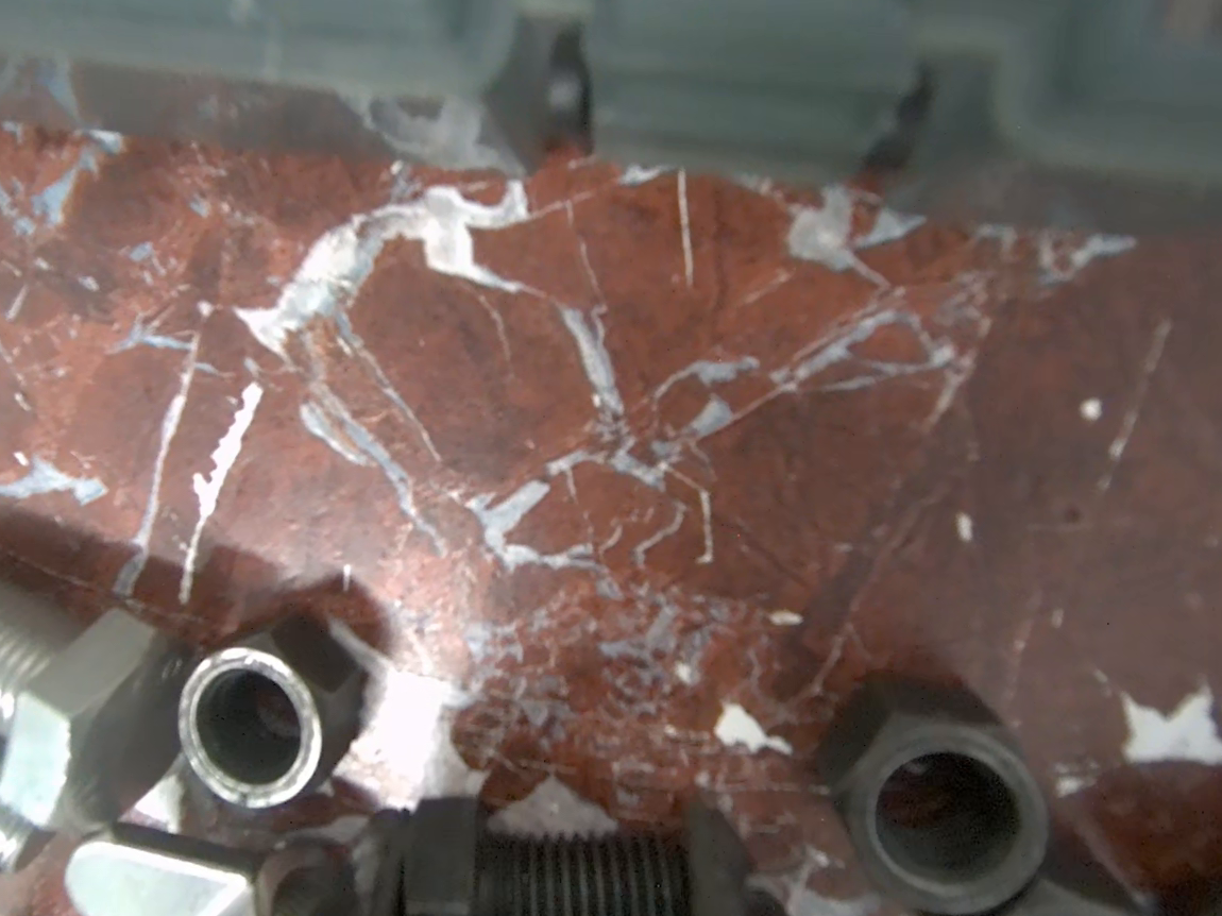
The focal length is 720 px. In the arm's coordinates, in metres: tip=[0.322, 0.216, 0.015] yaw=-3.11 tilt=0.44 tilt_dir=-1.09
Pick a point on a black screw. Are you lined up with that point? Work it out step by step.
Black screw: pixel (569, 878)
Where the gripper would land: (527, 843)
Gap right in the picture ≈ 0.006 m
Gap up in the picture ≈ -0.001 m
Picture right, in the arm's axes = (cos(yaw), sin(yaw)) = (cos(-3.11), sin(-3.11)) = (-1.000, -0.032)
Picture up, in the arm's axes = (-sin(yaw), cos(yaw)) = (0.032, -1.000)
Move = gap right × picture right + gap up × picture up = 0.006 × (-1.000, -0.032) + (-0.001) × (0.032, -1.000) = (-0.006, 0.001) m
New position = tip + move = (0.322, 0.216) + (-0.006, 0.001) = (0.316, 0.217) m
Distance to move = √((-0.006)² + 0.001²) = 0.006 m
Lined up (within 0.02 m)? 0.006 < 0.02, so yes
